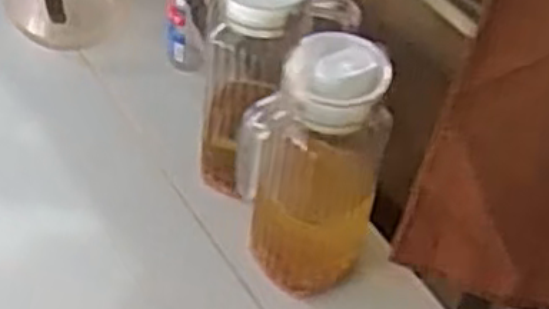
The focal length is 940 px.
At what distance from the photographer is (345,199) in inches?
29.76

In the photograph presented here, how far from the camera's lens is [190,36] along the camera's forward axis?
99.4 cm

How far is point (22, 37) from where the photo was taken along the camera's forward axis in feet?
3.269

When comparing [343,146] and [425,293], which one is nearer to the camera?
[343,146]

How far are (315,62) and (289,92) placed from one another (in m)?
0.043

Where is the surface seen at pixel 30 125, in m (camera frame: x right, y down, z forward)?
(-0.247, -0.029, 0.936)

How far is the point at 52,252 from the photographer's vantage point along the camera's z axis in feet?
2.776

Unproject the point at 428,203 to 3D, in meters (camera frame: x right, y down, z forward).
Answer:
(0.105, 0.034, 0.674)

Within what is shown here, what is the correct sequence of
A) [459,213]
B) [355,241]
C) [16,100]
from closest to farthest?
[459,213] < [355,241] < [16,100]

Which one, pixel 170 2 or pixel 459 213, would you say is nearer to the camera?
pixel 459 213

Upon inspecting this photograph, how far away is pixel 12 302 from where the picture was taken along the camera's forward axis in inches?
31.64

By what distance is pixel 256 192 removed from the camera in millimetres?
746

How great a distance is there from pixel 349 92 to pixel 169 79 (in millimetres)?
389

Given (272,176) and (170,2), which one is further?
(170,2)

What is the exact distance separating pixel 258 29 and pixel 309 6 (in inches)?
1.82

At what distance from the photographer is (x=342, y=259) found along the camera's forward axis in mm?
803

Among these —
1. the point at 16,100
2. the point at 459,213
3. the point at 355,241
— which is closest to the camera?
the point at 459,213

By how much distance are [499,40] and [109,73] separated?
545mm

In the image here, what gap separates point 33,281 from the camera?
0.820 m

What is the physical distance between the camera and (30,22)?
0.995 meters

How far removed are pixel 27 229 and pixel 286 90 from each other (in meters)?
0.334

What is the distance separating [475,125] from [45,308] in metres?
0.407

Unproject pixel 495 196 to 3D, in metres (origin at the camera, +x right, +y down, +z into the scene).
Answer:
(0.144, 0.027, 0.645)
